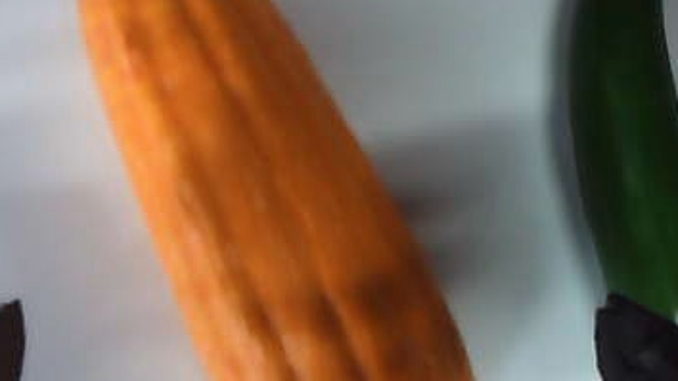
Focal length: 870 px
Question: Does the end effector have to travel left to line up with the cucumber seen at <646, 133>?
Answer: no

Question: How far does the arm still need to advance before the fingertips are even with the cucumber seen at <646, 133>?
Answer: The cucumber seen at <646, 133>: 6.6 centimetres.

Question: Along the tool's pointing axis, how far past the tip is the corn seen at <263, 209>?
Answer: Approximately 2.0 centimetres.

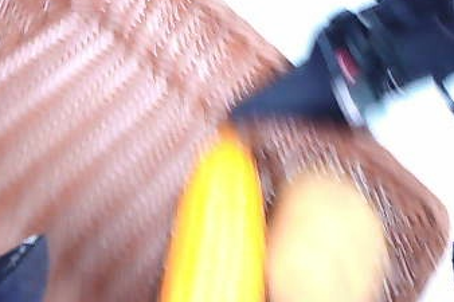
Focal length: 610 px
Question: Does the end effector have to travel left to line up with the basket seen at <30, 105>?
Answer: yes

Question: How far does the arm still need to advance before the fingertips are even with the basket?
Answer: The basket: 24.3 centimetres.

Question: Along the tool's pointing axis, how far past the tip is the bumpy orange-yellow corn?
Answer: Approximately 13.4 centimetres.

